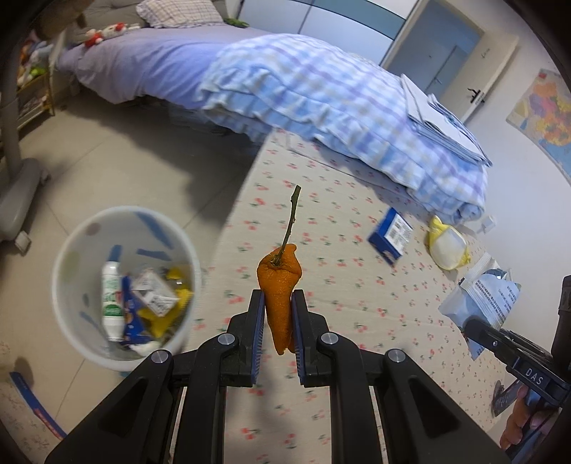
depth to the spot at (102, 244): 23.8cm
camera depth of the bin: 26.8cm
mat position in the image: (321, 286)
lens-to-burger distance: Not in this picture
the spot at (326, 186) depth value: 36.2cm
